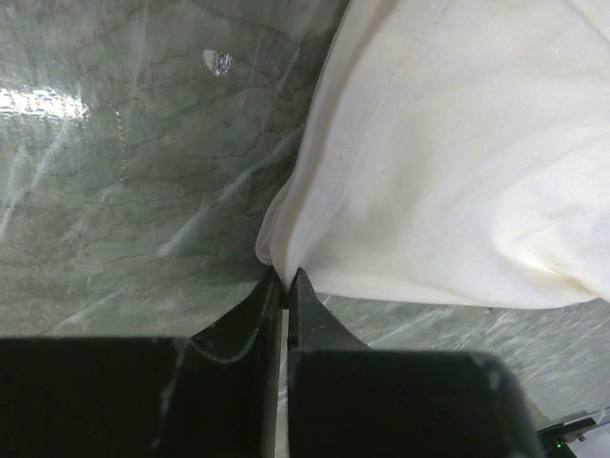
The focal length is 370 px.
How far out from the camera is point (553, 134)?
0.151m

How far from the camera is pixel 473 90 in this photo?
0.414 feet

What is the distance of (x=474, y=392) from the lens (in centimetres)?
3.1

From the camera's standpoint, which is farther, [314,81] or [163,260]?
[163,260]

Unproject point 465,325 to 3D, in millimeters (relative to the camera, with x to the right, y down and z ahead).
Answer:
(104, 60, 237)

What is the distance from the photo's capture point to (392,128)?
0.127 m

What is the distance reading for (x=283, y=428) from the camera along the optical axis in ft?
0.213

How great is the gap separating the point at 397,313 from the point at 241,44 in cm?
15.6

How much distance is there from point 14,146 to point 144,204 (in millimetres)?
35

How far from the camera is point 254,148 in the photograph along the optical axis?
114 mm

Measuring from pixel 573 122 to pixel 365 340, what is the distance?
142 mm

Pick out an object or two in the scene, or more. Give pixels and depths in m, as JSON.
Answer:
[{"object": "cloth", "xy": [448, 143], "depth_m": 0.137}]

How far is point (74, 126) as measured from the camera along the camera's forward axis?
9.4 centimetres

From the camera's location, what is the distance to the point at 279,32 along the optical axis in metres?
0.096

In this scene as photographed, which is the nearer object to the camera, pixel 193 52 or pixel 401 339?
pixel 193 52

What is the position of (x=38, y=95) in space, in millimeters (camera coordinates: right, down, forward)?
(-63, -32, 88)

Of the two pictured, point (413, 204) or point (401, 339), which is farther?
point (401, 339)

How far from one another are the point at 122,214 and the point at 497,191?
0.149m
